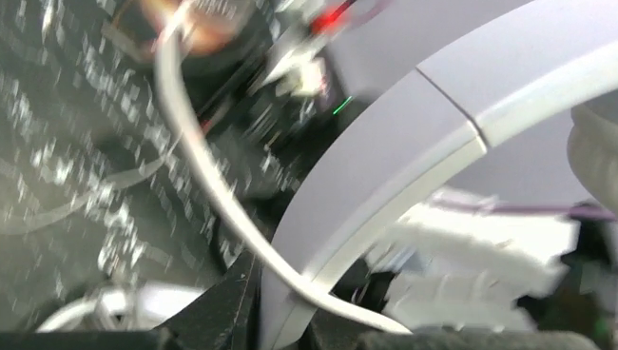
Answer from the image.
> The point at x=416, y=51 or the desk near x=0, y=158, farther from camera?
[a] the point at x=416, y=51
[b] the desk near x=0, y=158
a
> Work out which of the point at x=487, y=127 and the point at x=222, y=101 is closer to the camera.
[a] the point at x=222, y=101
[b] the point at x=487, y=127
b
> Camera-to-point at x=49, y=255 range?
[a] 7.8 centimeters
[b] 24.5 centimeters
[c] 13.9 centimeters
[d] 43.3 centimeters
d
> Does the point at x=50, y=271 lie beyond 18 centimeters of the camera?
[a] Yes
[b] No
a
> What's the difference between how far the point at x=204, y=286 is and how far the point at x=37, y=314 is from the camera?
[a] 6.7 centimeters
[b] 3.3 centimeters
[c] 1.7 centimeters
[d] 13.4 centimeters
d
